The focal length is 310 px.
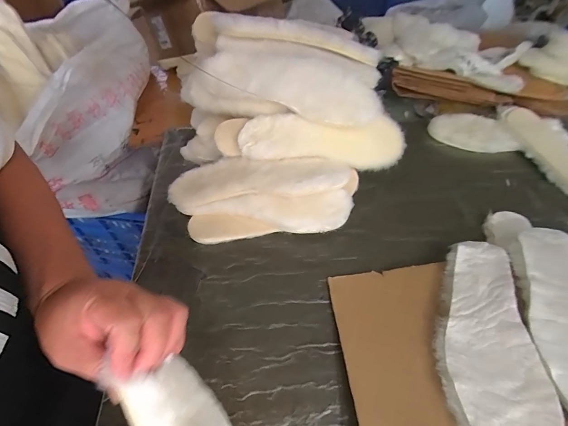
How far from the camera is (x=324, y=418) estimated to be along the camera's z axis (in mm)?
350

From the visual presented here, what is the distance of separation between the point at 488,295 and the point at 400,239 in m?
0.143

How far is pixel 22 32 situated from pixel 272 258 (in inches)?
26.21

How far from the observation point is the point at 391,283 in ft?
1.438

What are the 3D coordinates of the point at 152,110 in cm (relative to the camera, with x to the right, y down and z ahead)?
(-32.2, -25.1, 76.4)

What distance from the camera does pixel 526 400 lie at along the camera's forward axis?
11.82 inches

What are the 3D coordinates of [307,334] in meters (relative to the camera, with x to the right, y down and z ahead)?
(0.030, 0.157, 0.404)

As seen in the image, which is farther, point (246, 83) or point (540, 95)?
point (540, 95)

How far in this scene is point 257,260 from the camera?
47.0 centimetres

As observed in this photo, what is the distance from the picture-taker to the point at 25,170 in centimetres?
33.2

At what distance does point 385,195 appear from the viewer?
559 millimetres

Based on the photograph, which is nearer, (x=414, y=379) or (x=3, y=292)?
(x=3, y=292)

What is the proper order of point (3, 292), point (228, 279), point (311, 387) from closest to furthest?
1. point (3, 292)
2. point (311, 387)
3. point (228, 279)

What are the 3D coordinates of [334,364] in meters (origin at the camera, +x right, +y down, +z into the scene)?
(0.063, 0.186, 0.385)

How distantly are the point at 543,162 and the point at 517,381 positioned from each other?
448mm

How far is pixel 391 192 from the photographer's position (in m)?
0.561

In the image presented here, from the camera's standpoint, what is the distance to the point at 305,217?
46.3cm

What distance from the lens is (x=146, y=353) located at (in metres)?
0.233

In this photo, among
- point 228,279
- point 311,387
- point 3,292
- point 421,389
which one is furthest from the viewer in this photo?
point 228,279

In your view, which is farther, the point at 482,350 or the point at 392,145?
the point at 392,145

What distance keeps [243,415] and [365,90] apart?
1.504 ft

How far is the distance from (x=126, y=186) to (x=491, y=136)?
0.828 metres

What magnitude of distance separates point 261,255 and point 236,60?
1.026 feet
